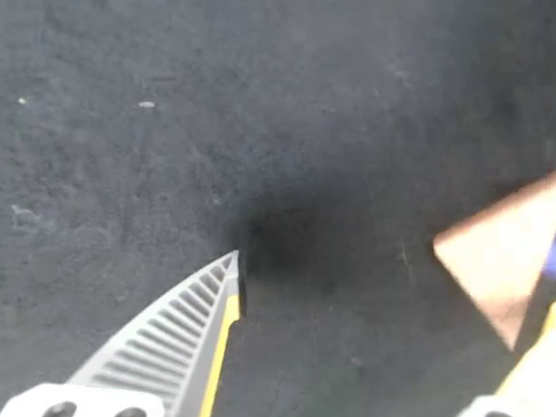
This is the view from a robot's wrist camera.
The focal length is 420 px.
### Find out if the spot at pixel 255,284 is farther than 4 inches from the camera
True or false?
true

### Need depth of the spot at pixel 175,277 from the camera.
4.9 inches

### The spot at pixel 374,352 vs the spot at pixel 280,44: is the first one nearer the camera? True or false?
false

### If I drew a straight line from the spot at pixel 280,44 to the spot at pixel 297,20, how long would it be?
0.2 inches

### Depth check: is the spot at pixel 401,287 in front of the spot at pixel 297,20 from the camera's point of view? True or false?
false

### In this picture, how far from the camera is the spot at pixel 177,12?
3.2 inches

